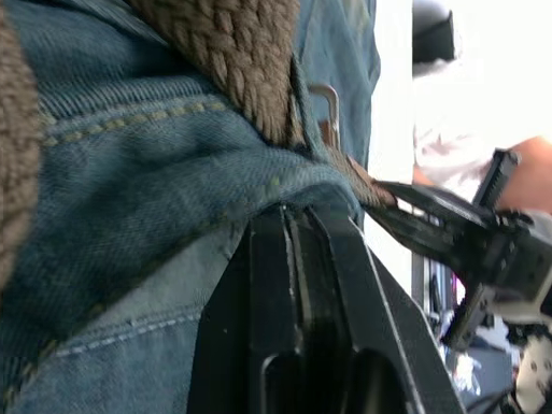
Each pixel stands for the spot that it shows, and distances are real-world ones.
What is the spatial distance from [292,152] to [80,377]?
7.4 cm

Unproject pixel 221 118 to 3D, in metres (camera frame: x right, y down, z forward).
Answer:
(-0.012, -0.020, 0.094)

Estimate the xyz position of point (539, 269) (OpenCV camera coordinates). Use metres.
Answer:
(0.130, 0.031, 0.206)

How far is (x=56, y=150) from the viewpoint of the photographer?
0.244 ft

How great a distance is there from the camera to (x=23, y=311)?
0.076 meters

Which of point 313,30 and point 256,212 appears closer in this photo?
point 256,212

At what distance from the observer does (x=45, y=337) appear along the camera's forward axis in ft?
0.262

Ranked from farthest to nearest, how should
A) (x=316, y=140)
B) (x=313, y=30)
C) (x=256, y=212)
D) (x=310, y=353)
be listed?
(x=313, y=30)
(x=316, y=140)
(x=256, y=212)
(x=310, y=353)

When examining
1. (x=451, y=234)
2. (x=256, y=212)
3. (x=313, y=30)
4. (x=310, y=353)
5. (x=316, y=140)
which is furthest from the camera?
(x=313, y=30)

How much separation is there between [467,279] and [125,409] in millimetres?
177

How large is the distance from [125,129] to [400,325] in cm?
6.2

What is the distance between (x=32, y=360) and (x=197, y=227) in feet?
0.131

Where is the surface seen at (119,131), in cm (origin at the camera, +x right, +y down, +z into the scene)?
(-3.1, -1.5, 8.3)

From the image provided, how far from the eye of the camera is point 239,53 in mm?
92

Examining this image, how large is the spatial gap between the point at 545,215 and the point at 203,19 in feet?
0.704

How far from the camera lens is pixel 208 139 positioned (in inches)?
3.68

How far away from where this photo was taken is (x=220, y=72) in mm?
92

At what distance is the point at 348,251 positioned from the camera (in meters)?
0.069

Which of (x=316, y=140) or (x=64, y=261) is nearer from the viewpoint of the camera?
(x=64, y=261)

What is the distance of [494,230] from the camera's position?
215 millimetres

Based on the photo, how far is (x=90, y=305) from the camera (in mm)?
82

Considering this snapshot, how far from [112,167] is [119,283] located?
23 millimetres

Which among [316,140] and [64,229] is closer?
[64,229]
